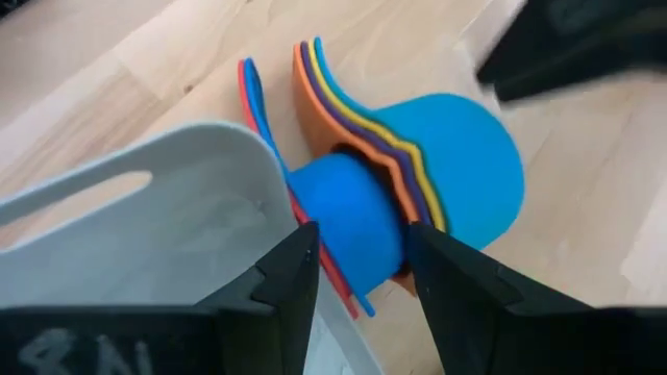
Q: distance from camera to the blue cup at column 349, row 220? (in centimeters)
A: About 12.4 cm.
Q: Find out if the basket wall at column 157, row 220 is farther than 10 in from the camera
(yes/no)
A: No.
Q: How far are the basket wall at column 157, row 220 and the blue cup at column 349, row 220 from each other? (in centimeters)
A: About 9.6 cm.
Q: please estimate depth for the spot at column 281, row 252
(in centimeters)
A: About 8.2 cm.
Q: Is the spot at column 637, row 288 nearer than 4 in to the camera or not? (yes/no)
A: No.
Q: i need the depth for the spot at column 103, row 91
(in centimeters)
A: About 17.4 cm.
